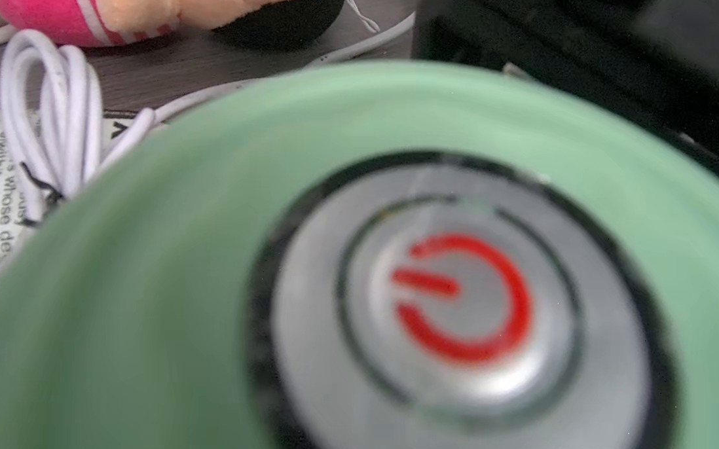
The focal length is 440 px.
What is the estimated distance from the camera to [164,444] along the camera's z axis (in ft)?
0.157

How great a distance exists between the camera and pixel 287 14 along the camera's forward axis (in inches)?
8.94

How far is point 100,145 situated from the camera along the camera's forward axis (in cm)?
13.3

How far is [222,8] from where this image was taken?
0.685 feet

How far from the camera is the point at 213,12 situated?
212mm
